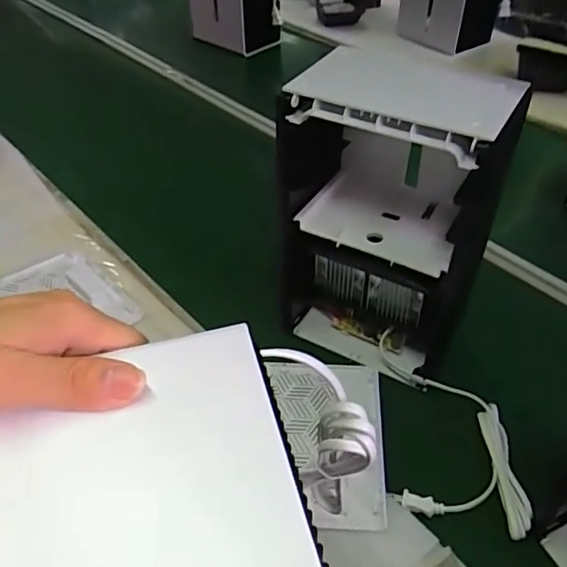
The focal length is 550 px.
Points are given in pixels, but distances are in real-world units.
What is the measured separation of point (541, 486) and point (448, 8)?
123.1 centimetres

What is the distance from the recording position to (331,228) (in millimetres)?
636

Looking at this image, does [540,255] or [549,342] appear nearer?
[549,342]

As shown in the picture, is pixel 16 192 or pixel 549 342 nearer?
pixel 549 342

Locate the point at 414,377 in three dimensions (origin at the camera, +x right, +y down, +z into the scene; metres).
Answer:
(0.159, 0.114, 0.672)

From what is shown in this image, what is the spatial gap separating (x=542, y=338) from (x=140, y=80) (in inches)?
47.55

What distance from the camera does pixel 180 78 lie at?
4.464 feet

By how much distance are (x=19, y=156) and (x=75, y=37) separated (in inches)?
30.20

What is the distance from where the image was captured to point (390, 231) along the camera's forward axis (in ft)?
2.057

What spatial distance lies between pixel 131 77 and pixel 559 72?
1074 millimetres

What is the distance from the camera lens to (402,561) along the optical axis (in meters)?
0.524

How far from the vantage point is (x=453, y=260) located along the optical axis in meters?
0.546

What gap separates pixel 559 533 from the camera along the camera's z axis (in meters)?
0.556

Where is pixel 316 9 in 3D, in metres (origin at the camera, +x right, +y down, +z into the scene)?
(0.099, -0.817, 1.643)

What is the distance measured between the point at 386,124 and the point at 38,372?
0.367 metres

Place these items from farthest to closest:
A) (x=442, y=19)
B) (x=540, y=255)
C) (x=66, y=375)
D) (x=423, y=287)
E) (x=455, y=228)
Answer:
(x=442, y=19), (x=540, y=255), (x=423, y=287), (x=455, y=228), (x=66, y=375)

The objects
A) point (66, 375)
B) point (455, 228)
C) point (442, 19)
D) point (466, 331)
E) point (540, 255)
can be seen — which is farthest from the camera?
point (442, 19)

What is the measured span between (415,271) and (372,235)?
0.068 m

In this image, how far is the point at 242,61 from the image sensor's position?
5.106ft

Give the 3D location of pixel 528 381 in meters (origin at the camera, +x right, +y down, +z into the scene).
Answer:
(0.328, 0.131, 0.741)

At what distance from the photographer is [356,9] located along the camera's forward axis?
5.156ft

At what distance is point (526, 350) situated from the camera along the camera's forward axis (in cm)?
78.2

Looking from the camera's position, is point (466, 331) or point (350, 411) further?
point (466, 331)
